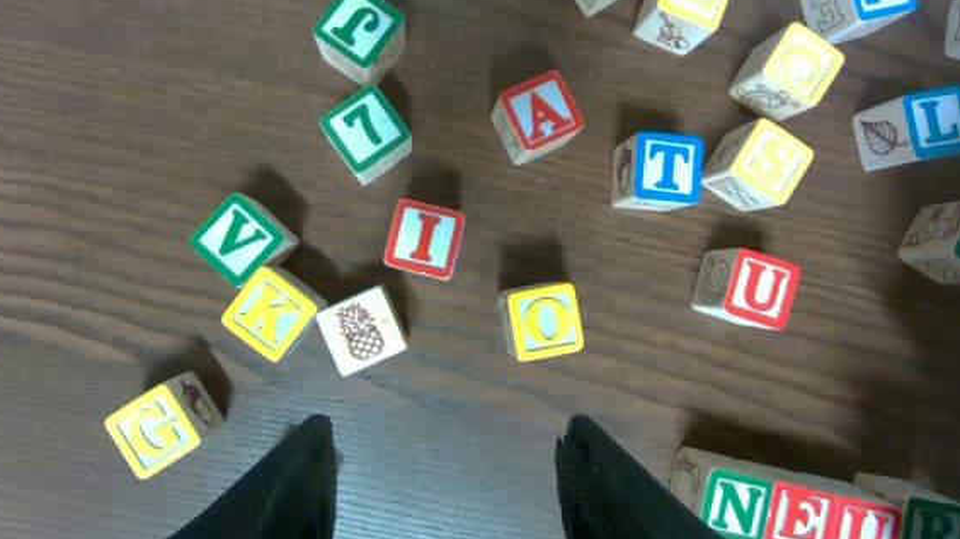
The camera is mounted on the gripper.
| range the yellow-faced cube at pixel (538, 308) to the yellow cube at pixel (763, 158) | 0.123 meters |
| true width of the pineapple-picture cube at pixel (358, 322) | 0.031 meters |
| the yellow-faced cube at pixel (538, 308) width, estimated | 0.032 meters |
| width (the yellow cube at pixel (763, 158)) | 0.038 meters |
